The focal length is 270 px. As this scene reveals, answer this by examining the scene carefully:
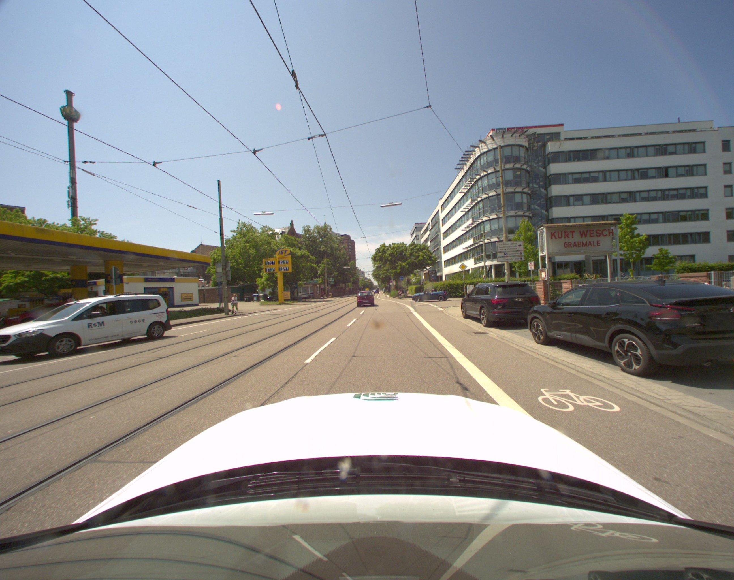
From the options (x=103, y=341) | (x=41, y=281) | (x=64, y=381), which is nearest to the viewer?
(x=64, y=381)

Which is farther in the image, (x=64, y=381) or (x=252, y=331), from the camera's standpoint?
(x=252, y=331)

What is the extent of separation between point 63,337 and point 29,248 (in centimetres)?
1420

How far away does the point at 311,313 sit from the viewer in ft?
68.1

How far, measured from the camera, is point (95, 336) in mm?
9067

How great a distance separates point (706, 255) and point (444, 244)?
37967mm

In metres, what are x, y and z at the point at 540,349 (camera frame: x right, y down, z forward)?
(4.09, 1.47, 6.67)

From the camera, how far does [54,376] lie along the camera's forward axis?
19.4ft

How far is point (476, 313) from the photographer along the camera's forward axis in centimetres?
1171

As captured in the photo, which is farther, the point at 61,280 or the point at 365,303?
the point at 61,280

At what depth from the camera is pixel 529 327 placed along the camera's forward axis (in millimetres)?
7708

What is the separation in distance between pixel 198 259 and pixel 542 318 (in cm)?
2852

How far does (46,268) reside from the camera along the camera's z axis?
2609 centimetres

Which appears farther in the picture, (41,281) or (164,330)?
(41,281)

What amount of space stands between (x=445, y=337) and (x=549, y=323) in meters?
3.06

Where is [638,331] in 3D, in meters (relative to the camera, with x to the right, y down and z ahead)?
(4.31, 0.69, 4.45)

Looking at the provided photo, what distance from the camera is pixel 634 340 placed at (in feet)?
14.8

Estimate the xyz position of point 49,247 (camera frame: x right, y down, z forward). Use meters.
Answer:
(-19.11, -2.39, 16.29)

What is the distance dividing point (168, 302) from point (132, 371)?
673 centimetres

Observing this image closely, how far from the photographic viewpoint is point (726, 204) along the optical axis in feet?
124

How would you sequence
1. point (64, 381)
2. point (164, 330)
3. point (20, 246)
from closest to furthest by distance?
point (64, 381) < point (164, 330) < point (20, 246)

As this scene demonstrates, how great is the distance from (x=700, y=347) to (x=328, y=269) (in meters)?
73.3

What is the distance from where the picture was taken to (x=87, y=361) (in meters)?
7.31
